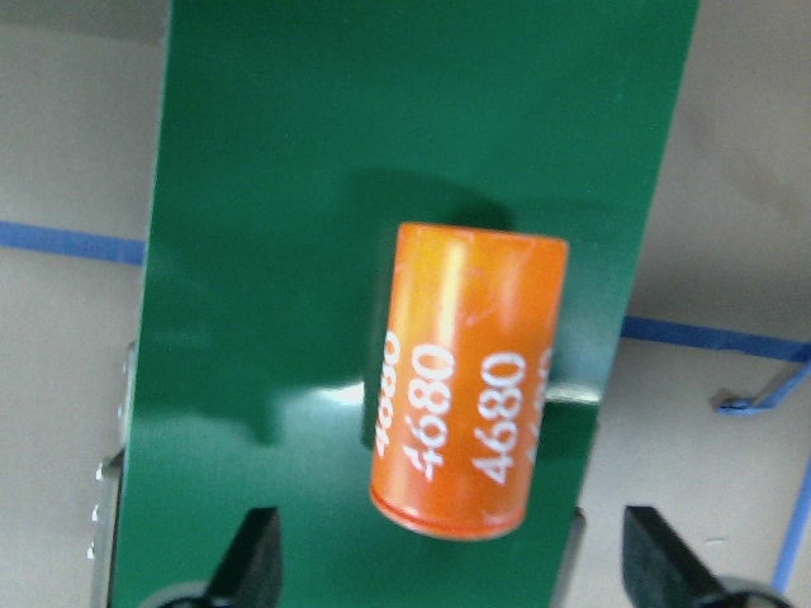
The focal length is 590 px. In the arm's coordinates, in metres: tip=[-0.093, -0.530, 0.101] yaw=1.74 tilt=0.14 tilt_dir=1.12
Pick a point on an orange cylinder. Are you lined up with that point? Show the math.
Orange cylinder: at (474, 307)
Spot straight below the gripper: (454, 516)
Gap right in the picture ≈ 0.003 m
Gap up in the picture ≈ 0.059 m
Picture right, in the arm's axes = (cos(yaw), sin(yaw)) = (cos(1.74), sin(1.74)) = (-0.168, 0.986)
Picture up, in the arm's axes = (-sin(yaw), cos(yaw)) = (-0.986, -0.168)
Move = gap right * picture right + gap up * picture up = 0.003 * (-0.168, 0.986) + 0.059 * (-0.986, -0.168) = (-0.059, -0.007) m
New position = tip + move = (-0.093, -0.530) + (-0.059, -0.007) = (-0.152, -0.537) m
Distance to move = sqrt((-0.059)^2 + (-0.007)^2) = 0.059 m
Lined up (within 0.02 m)? 0.059 >= 0.02, so no
